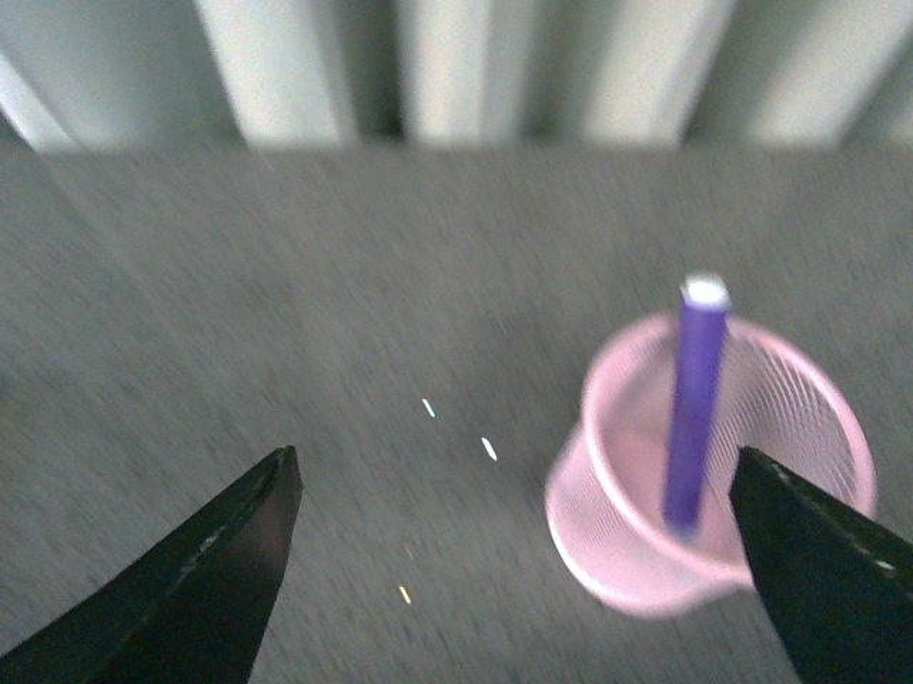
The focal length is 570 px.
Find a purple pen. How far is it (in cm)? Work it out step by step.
Pixel: (702, 314)
Edges: (674, 401), (713, 406)
Span in pixels = sqrt((713 - 674)^2 + (406 - 401)^2) = 39 px
Physical span ≈ 1.3 cm
Distance = focal length * physical span / span in pixels = 570 * 1.3 / 39 = 19.0 cm
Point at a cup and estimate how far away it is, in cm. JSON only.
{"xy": [781, 406], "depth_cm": 19.8}
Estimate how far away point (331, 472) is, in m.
0.266
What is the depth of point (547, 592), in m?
0.239
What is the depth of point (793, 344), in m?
0.321
